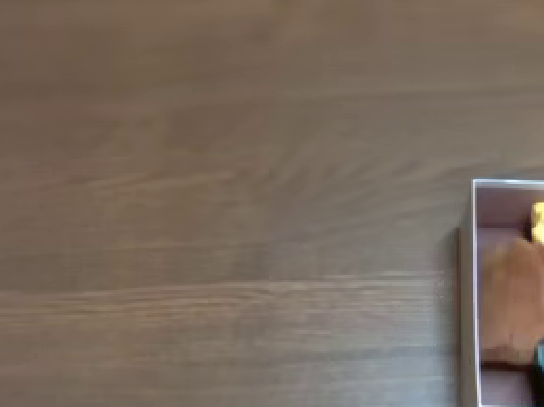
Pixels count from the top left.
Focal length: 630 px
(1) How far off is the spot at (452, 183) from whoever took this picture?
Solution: 60.6 cm.
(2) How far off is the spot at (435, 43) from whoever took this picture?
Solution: 68.8 cm.
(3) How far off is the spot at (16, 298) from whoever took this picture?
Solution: 61.5 cm.
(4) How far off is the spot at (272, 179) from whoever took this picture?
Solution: 63.6 cm.
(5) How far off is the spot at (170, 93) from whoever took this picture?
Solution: 70.1 cm.
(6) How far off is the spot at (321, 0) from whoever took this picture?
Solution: 73.6 cm.
